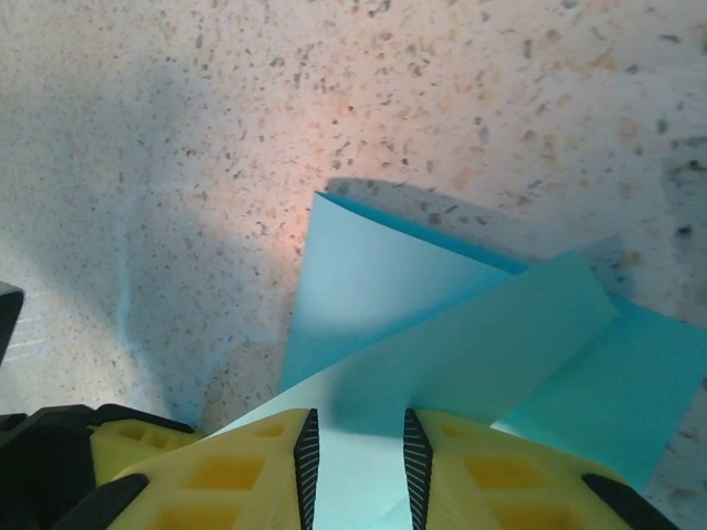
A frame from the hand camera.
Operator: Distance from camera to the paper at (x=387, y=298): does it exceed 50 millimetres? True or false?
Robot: true
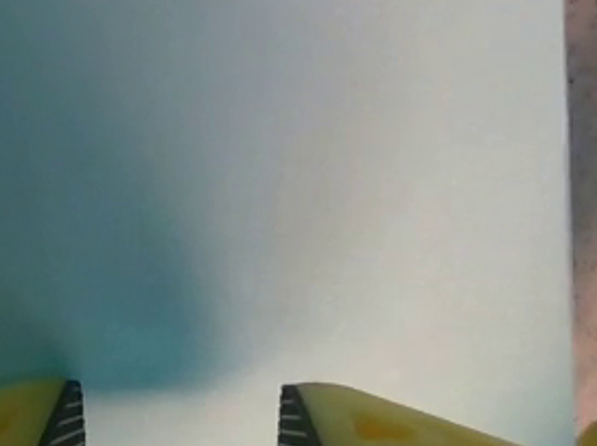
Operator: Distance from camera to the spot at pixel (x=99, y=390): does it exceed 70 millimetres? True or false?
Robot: true
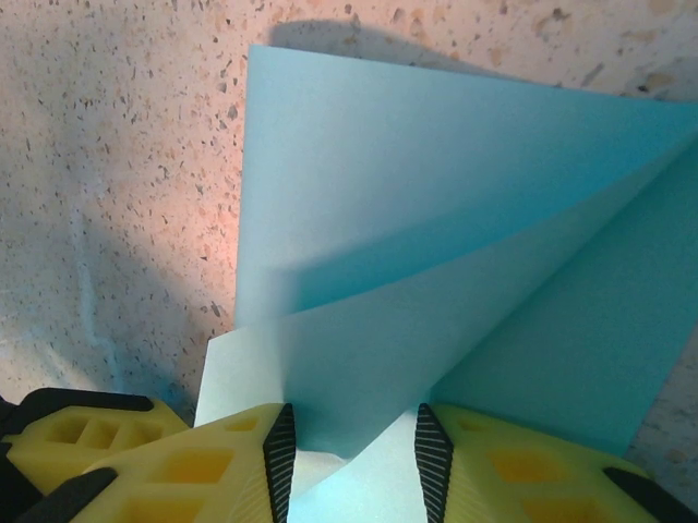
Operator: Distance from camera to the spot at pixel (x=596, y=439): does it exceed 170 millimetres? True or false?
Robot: false
